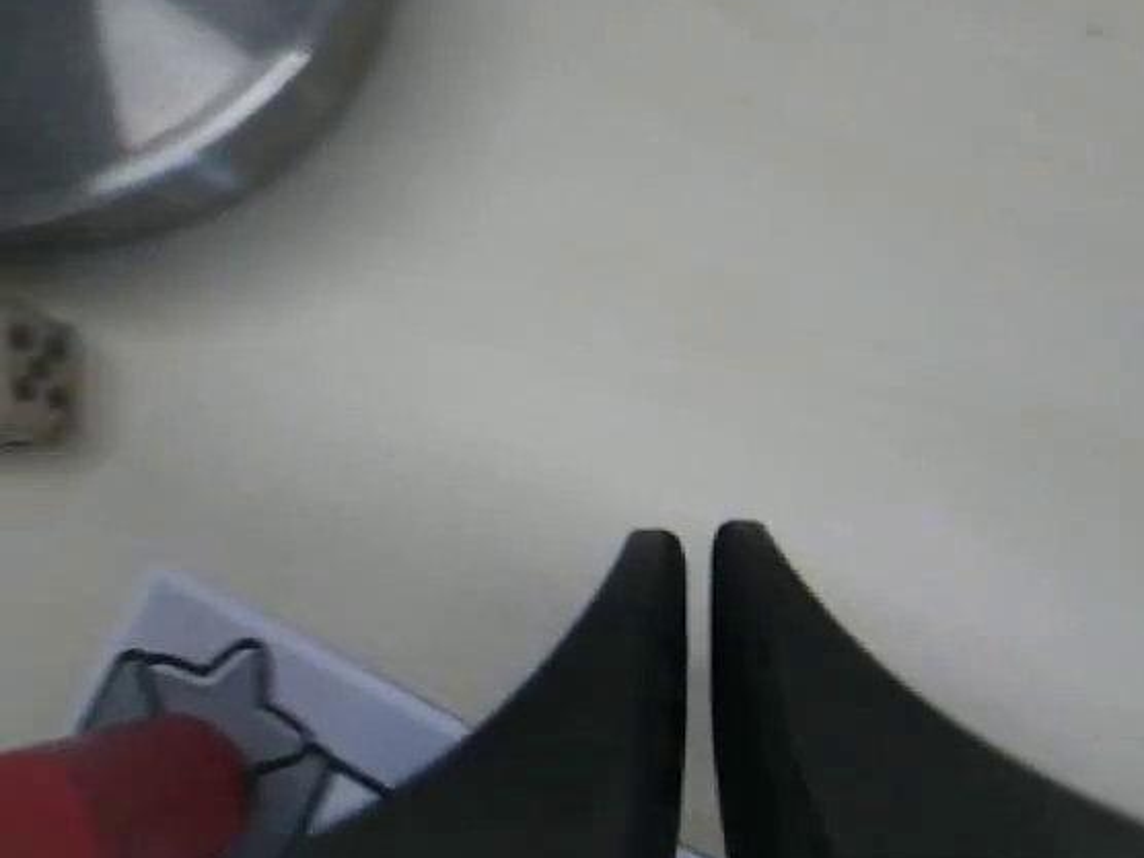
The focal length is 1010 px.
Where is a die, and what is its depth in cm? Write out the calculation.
Pixel: (38, 375)
Endpoints: (39, 313), (39, 445)
Span in pixels = 445 − 313 = 132 px
Physical span ≈ 2.9 cm
Depth = focal length × physical span ÷ span in pixels = 1010 × 2.9 ÷ 132 = 22.2 cm
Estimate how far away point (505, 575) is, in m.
0.224
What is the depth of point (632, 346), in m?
0.234
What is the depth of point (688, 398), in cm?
23.1
